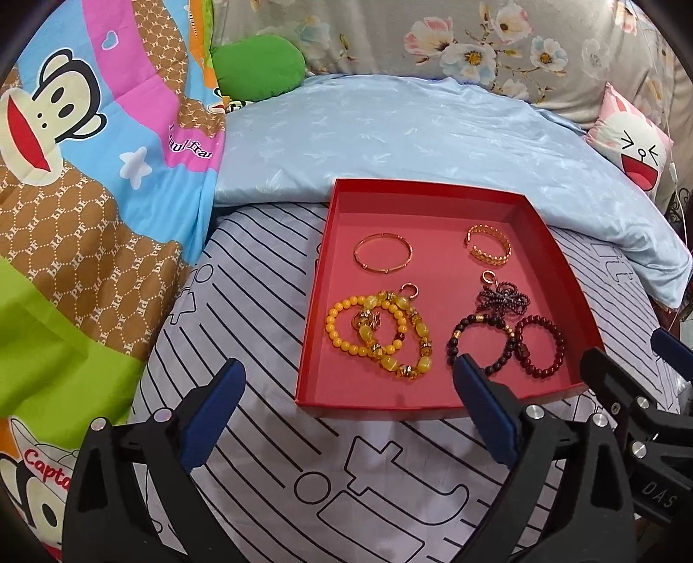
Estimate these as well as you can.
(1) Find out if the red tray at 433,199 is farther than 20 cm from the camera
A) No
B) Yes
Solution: B
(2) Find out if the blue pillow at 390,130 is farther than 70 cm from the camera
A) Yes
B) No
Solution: B
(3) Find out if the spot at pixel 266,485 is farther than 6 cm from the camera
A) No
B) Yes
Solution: B
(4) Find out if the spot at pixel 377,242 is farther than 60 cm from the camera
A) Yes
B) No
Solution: B
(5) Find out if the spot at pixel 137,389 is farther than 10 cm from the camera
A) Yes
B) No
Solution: A
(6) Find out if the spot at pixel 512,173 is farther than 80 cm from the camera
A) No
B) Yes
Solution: A
